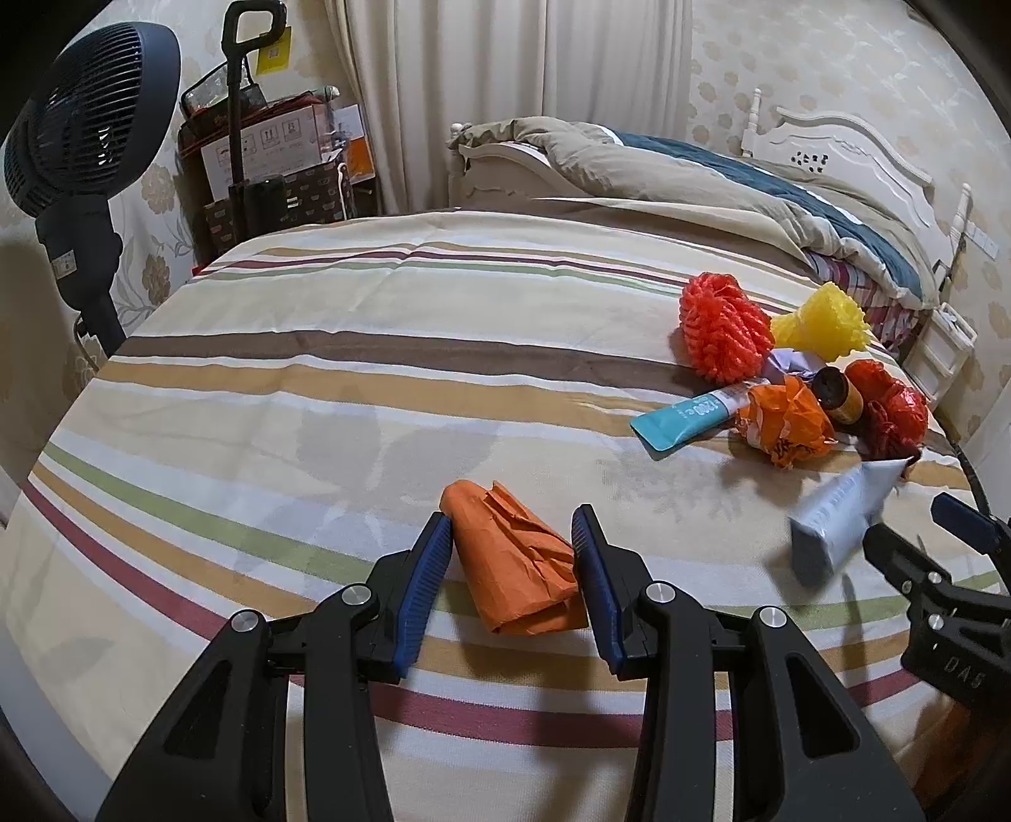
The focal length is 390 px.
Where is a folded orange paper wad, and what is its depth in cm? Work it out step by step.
Pixel: (515, 559)
Edge pixels: (463, 573), (563, 539)
Size in pixels = sqrt((563 - 463)^2 + (573 - 539)^2) = 106 px
Physical size ≈ 3.0 cm
Depth = focal length * physical size / size in pixels = 390 * 3.0 / 106 = 11.0 cm
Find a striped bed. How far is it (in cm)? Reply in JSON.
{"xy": [328, 353], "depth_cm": 20.8}
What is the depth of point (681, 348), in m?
0.219
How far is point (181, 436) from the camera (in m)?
0.160
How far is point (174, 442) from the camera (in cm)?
15.7
